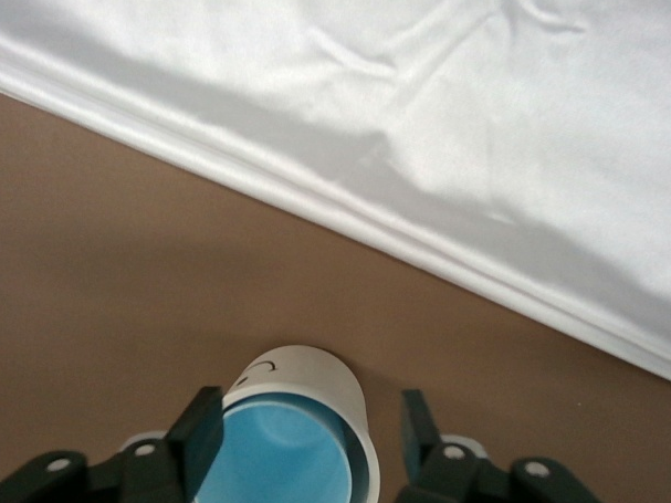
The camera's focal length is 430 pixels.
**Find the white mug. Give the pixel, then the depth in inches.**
(313, 383), 8.1 inches

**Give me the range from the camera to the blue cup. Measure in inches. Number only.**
8.3

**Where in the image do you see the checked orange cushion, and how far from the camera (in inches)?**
No checked orange cushion in this image

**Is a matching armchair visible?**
No

